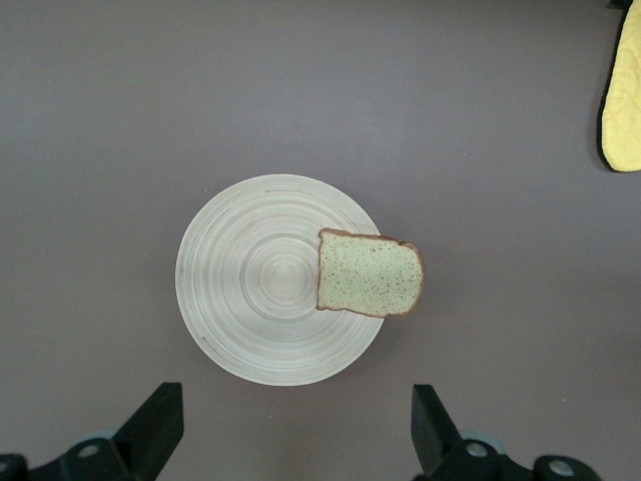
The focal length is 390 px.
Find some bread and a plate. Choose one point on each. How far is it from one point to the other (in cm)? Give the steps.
Bread: at (371, 275), depth ≈ 51.7 cm
Plate: at (247, 255), depth ≈ 55.7 cm
Offset in the image plane ≈ 17.3 cm
Depth offset = 55.7 − 51.7 = 4.0 cm
Straight-line distance = √(offset in the image plane² + depth offset²) = √(17.3² + 4.0²) = 17.8 cm
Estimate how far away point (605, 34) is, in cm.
52.2
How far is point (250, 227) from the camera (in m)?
0.546
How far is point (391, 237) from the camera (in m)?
0.510
